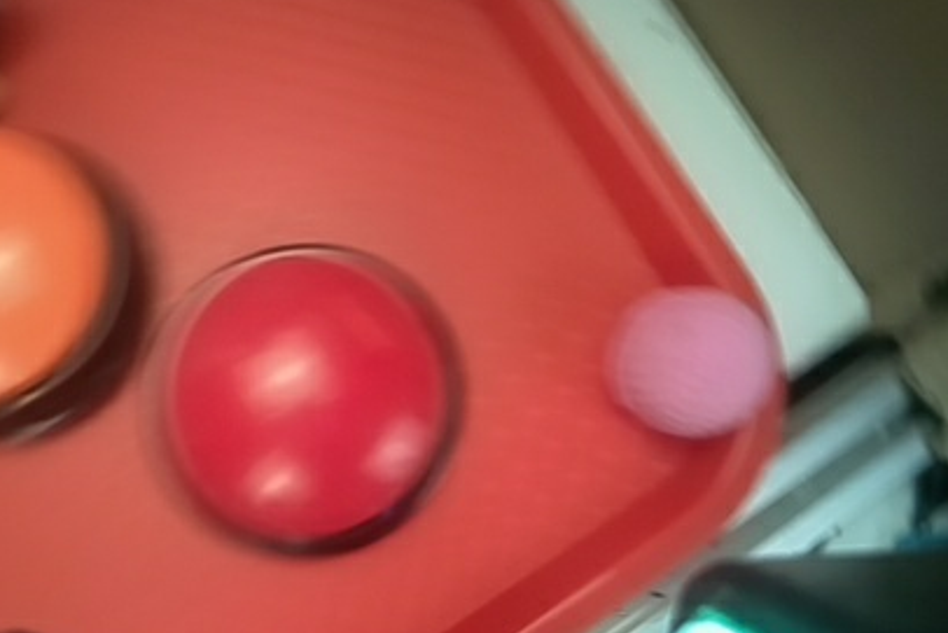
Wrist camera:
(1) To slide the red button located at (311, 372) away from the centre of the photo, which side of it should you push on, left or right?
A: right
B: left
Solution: A
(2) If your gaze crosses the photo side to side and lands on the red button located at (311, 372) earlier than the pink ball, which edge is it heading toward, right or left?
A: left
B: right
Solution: B
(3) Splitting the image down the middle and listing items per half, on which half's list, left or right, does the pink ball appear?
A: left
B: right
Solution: B
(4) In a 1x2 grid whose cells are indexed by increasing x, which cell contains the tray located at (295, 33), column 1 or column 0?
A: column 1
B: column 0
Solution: B
